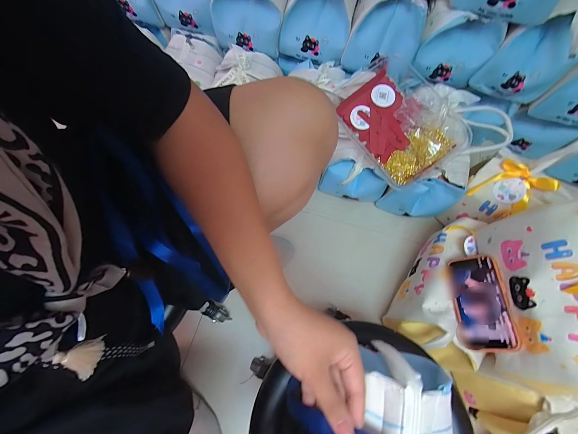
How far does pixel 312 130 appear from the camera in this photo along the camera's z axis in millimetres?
317

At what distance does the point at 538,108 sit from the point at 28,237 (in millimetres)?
900

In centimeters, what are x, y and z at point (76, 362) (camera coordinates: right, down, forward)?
(-16.8, 11.5, 21.8)

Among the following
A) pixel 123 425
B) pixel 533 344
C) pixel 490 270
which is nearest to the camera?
pixel 123 425

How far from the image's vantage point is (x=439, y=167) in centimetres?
57.5

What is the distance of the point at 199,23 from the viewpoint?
69.6 centimetres

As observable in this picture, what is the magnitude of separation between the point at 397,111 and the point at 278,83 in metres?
0.376

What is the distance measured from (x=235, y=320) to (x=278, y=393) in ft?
0.753

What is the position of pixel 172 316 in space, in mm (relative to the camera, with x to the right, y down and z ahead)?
(-191, 163, 453)

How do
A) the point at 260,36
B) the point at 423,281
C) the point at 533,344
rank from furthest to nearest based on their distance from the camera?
1. the point at 260,36
2. the point at 423,281
3. the point at 533,344

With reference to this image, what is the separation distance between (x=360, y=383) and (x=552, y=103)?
0.747 metres

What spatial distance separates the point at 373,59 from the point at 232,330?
678 mm

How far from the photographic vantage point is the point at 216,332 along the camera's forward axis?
0.612 meters

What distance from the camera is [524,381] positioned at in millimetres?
422

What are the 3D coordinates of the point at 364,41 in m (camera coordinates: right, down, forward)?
(0.171, -0.396, 0.622)

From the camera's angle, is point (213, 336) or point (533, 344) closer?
point (533, 344)

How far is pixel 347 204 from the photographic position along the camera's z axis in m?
0.736

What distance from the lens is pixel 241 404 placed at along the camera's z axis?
57.7 cm

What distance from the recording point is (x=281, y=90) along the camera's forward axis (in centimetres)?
31.3

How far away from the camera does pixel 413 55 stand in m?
0.606

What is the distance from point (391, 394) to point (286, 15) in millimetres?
721

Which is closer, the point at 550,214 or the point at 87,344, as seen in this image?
the point at 87,344

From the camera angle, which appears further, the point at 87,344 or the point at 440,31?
the point at 440,31
